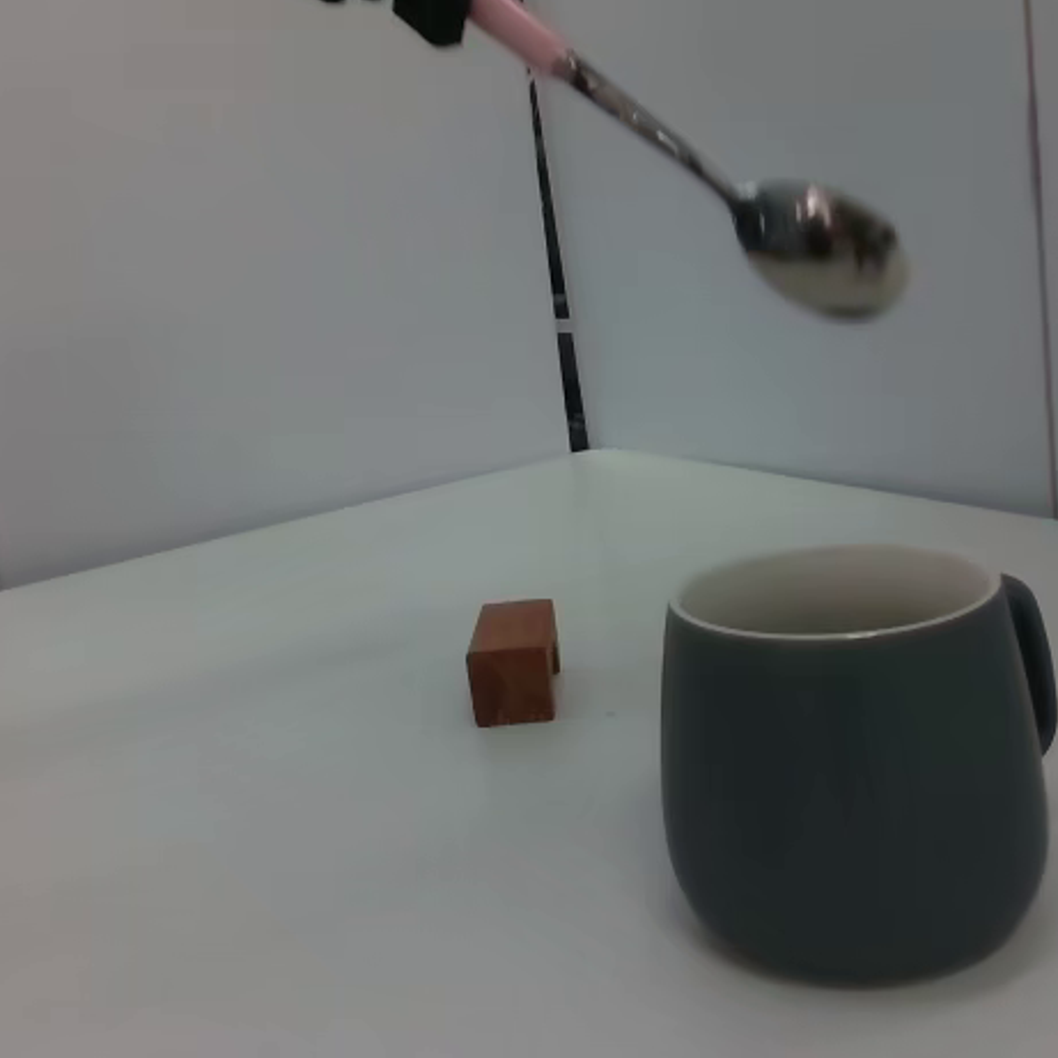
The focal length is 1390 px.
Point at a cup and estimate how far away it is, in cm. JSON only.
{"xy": [861, 712], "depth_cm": 30.7}
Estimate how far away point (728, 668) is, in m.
0.319
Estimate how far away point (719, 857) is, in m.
0.330
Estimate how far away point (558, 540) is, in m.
0.777
